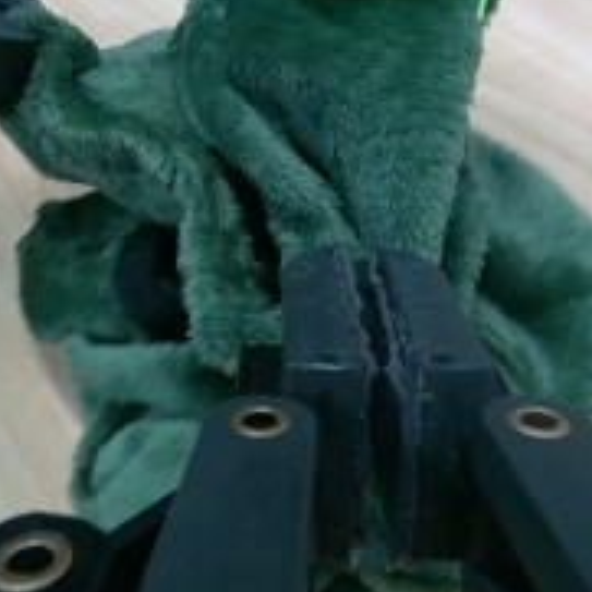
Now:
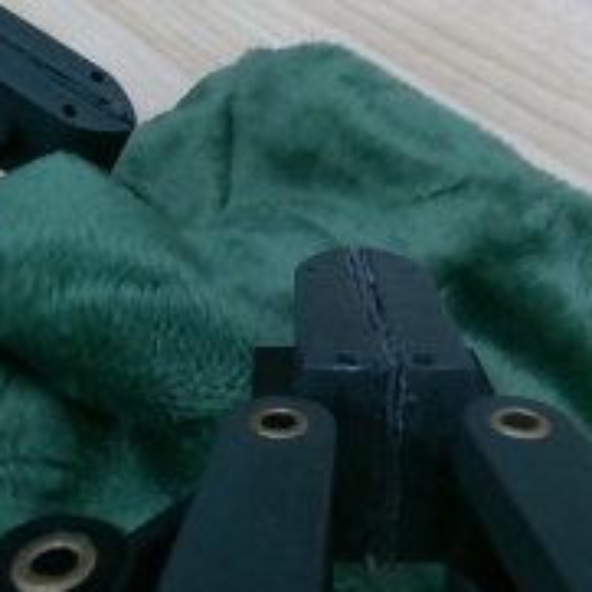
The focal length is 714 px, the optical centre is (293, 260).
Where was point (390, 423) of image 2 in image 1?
moved
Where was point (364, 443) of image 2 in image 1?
moved
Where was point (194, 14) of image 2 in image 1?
out of view
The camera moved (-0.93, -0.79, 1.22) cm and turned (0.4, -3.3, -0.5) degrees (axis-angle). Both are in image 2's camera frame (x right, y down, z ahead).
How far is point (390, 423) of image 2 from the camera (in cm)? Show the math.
Match in image 1: it moved, so can't triangulate
Depth by eye: about 7.7 cm
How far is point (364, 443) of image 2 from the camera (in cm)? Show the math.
Match in image 1: it moved, so can't triangulate
Depth by eye: about 7.7 cm
